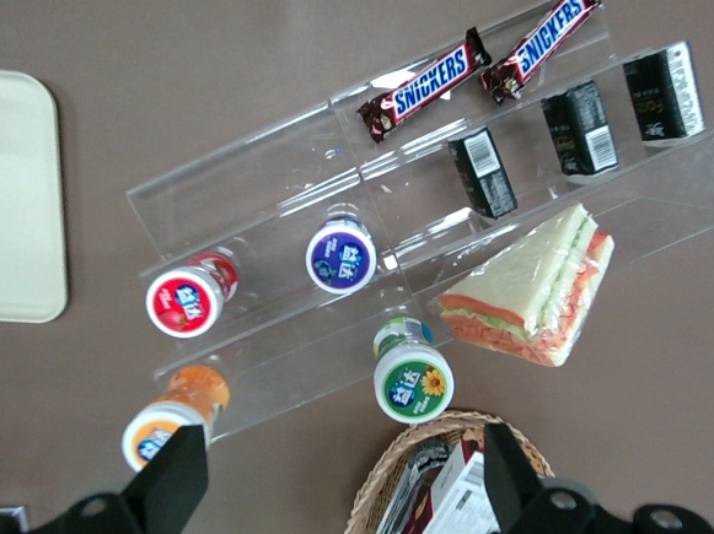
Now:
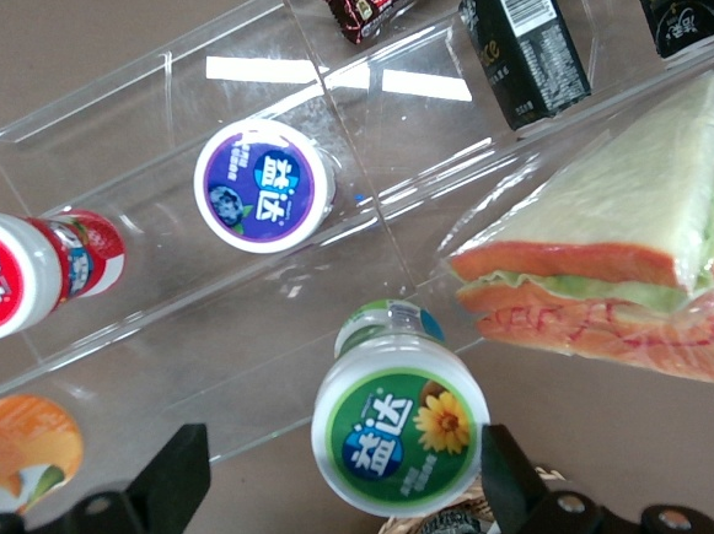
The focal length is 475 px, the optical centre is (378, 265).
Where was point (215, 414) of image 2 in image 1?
[303, 377]
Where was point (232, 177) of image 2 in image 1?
[327, 255]
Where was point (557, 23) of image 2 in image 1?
[500, 171]
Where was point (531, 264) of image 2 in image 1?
[477, 309]
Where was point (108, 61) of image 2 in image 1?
[209, 141]
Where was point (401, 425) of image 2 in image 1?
[415, 383]
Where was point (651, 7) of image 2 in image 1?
[558, 148]
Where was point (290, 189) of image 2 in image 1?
[357, 262]
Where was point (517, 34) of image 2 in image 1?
[478, 176]
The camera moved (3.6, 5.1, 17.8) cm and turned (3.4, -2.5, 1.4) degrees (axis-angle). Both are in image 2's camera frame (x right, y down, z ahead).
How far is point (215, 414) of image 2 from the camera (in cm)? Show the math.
Match in image 1: (303, 377)
Lens distortion: small
With the camera's turn undone = (303, 377) rotated by (-3.4, 2.5, -1.4) degrees = (326, 408)
Disparity in x = 326 - 215 = 111 px
Pixels from centre = 326 - 378 = -52 px
Depth = (focal length * move right - pixels from centre * move ahead) / disparity = (475 * 3.6 - (-52) * 17.8) / 111 = (1710 - (-925.6)) / 111 = 2635.6 / 111 = 23.7 cm
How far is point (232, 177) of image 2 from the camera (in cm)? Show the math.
Match in image 1: (327, 255)
Lens distortion: small
With the camera's turn undone = (327, 255) rotated by (-3.4, 2.5, -1.4) degrees = (348, 284)
Disparity in x = 348 - 232 = 116 px
Pixels from centre = 348 - 378 = -30 px
Depth = (focal length * move right - pixels from centre * move ahead) / disparity = (475 * 3.6 - (-30) * 17.8) / 116 = (1710 - (-534)) / 116 = 2244 / 116 = 19.3 cm
